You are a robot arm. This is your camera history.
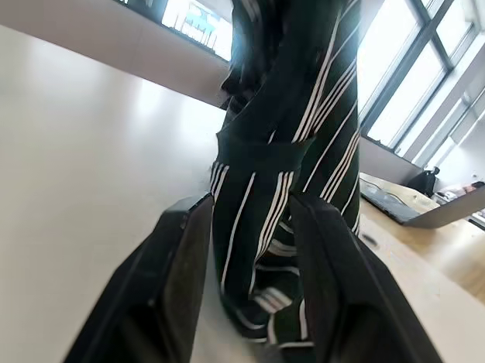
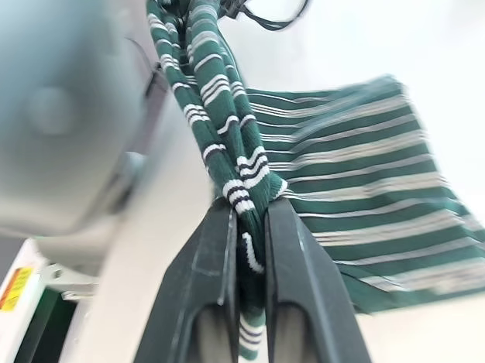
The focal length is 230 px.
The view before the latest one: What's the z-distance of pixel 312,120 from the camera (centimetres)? Close to 13.9cm.
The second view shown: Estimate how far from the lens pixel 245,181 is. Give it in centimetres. Its depth is about 7.7cm.
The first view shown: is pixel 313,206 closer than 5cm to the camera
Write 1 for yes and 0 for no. 0
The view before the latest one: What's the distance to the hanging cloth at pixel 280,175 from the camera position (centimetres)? The depth is 13.7cm.
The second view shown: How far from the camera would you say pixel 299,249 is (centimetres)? Looks like 6.0cm.
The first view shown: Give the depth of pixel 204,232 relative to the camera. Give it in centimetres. Its depth is about 8.2cm.
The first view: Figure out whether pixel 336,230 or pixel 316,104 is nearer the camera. pixel 336,230
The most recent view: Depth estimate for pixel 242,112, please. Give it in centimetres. It's 9.6cm away.
